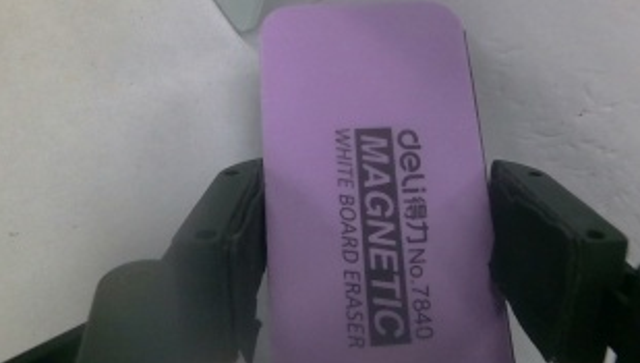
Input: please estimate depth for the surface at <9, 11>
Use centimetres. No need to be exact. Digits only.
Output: 13
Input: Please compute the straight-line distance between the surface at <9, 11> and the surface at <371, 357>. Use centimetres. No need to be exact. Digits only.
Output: 14
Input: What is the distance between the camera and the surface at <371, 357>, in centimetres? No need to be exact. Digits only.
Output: 8
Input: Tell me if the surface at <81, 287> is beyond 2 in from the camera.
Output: Yes.
